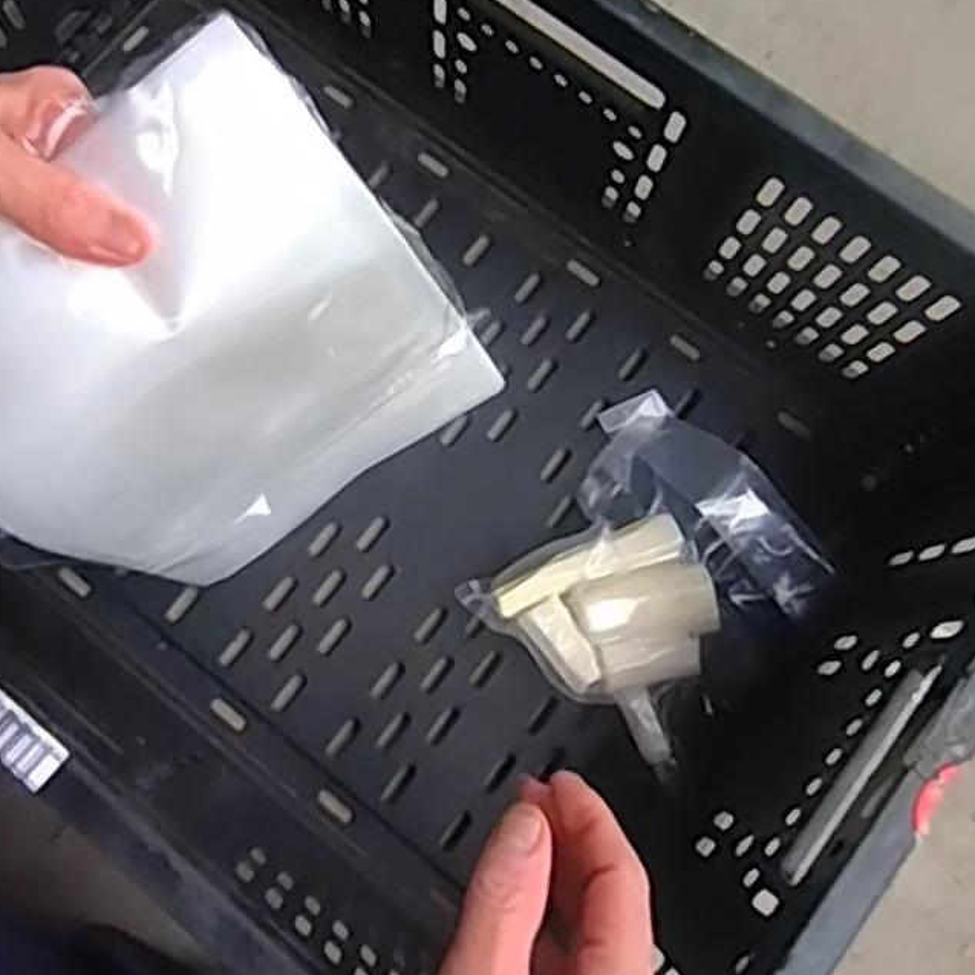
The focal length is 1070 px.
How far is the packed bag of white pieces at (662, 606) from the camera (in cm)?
59.7
